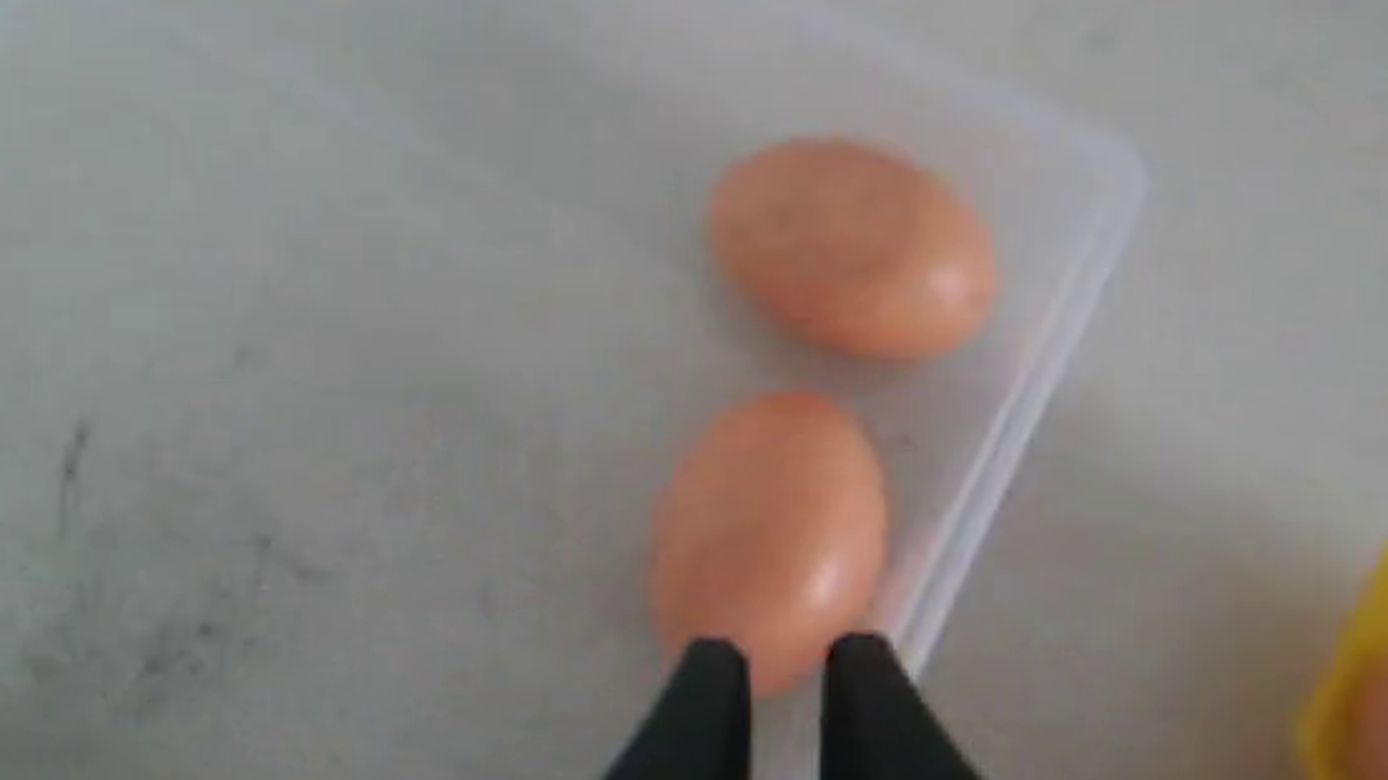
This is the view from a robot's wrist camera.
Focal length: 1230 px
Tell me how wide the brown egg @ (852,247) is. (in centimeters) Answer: My estimate is 3.7 cm.
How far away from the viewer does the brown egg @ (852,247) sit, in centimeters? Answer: It's 22.1 cm away.
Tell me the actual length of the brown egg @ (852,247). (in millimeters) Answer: Approximately 57 mm.
